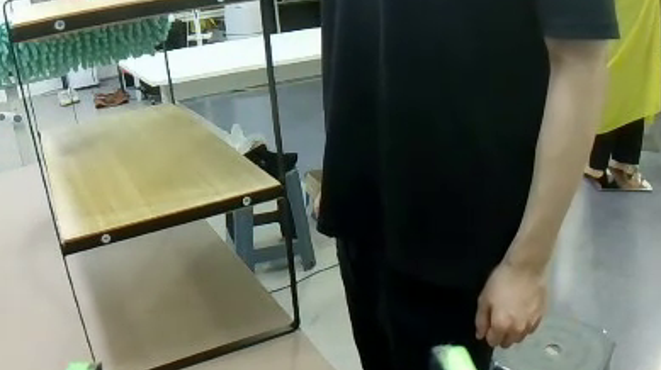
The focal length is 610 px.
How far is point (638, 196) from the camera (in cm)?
240.4
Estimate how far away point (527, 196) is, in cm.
60.8
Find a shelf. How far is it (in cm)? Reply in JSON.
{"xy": [146, 173], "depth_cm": 61.7}
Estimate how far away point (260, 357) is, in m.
0.578
